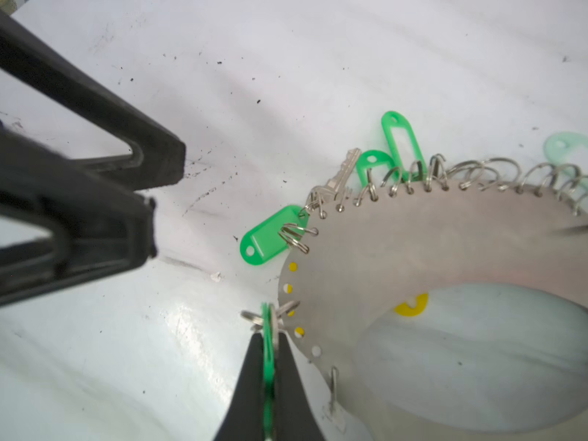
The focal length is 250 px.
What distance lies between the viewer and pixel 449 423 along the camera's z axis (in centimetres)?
13.0

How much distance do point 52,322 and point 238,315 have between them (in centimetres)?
13.4

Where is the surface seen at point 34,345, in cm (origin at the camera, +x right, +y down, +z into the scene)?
(-17.8, 8.1, 15.3)

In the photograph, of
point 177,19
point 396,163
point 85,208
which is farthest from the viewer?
point 177,19

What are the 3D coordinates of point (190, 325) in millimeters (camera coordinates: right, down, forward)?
(-65, 61, 149)

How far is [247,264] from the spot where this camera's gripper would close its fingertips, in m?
0.066

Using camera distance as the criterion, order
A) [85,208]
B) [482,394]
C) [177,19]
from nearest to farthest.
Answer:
[85,208]
[482,394]
[177,19]

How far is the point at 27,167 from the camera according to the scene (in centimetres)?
3.3

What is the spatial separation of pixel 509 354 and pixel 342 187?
0.112 metres

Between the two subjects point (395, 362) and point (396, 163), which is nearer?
point (395, 362)

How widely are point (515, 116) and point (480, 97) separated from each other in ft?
0.072

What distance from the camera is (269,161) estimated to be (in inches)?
6.83

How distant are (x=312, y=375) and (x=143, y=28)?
1.039 ft

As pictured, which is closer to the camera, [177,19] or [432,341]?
[432,341]

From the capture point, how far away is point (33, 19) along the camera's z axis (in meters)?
0.251

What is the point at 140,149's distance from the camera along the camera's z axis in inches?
2.88

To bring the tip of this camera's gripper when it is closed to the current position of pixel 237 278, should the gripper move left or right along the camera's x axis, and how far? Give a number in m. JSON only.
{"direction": "left", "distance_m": 0.024}

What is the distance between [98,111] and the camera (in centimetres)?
6.4

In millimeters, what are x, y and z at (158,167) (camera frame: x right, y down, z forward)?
(-46, -17, 78)

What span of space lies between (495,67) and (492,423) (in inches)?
7.58

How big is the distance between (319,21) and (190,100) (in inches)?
4.89

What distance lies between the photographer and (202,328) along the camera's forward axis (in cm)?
14.8

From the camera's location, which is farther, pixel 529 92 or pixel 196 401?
pixel 529 92

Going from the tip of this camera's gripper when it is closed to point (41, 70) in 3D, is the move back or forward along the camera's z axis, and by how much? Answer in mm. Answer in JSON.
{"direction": "back", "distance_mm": 40}

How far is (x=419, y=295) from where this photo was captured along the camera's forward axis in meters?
0.144

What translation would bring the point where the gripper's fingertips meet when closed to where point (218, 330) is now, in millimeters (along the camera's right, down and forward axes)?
(-34, 16, 52)

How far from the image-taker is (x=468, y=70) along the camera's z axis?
17.7 cm
